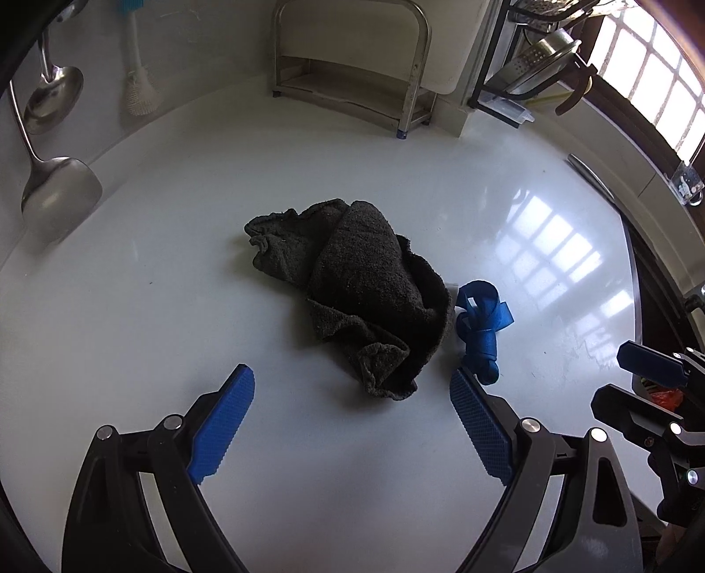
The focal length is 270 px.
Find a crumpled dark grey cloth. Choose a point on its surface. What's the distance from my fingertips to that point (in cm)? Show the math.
Where the fingertips would meet: at (351, 364), depth: about 13.1 cm
Crumpled dark grey cloth: at (357, 286), depth: about 13.9 cm
Ahead = object depth - fingertip depth = 13.9 - 13.1 = 0.8 cm
Right of the fingertips: about 0.3 cm
Down from the fingertips: about -3.9 cm
Straight-line distance = sqrt(ahead^2 + right^2 + down^2) = sqrt(0.8^2 + 0.3^2 + (-3.9)^2) = 4.0 cm
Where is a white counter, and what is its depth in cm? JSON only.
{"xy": [176, 264], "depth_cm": 16.2}
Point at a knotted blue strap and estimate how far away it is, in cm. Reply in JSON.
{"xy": [480, 326], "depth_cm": 13.8}
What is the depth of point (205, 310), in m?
0.149
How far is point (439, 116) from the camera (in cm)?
28.6
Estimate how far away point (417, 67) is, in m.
0.188
